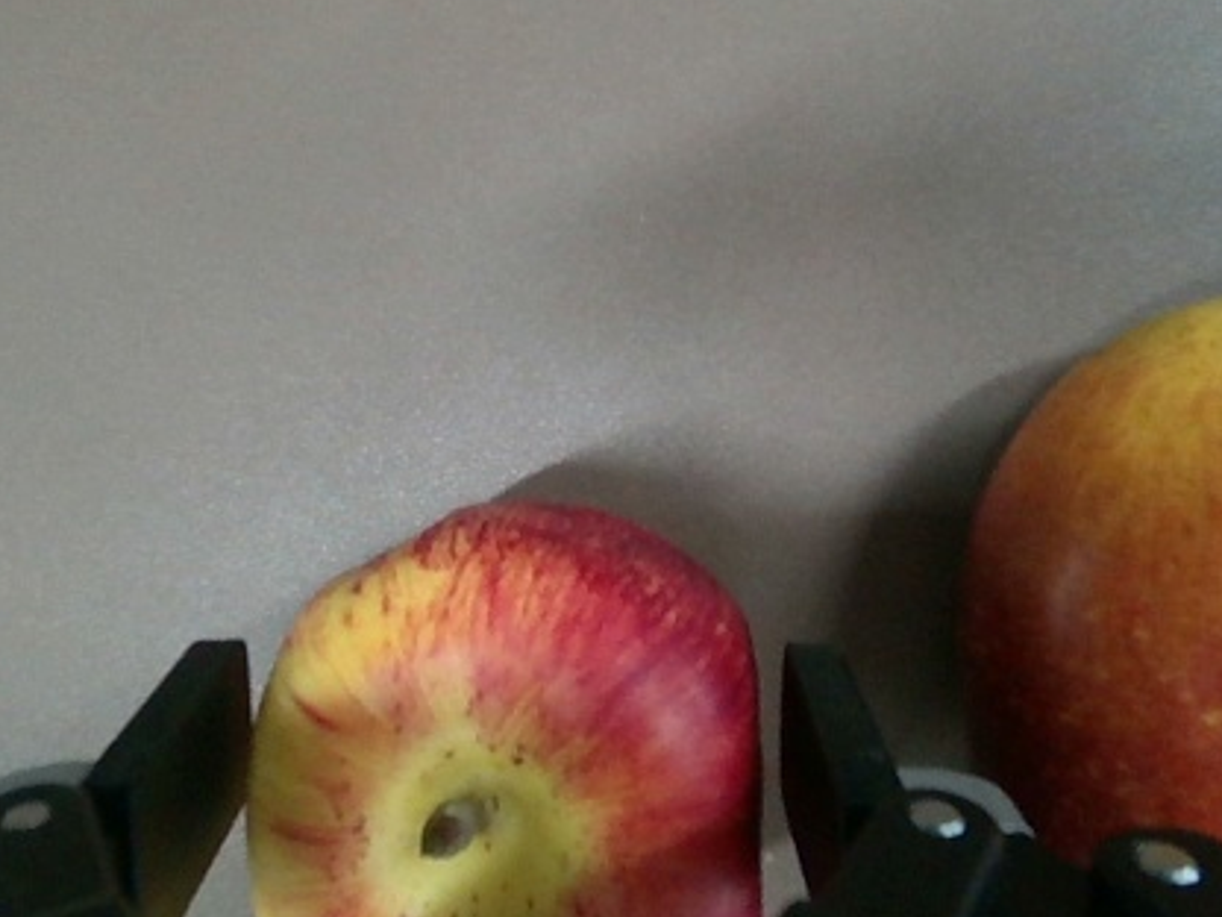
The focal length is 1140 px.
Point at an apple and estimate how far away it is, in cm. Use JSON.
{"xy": [518, 783], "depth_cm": 13.0}
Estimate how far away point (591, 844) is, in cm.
12.8
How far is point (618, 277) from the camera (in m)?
0.194
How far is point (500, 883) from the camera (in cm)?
12.9
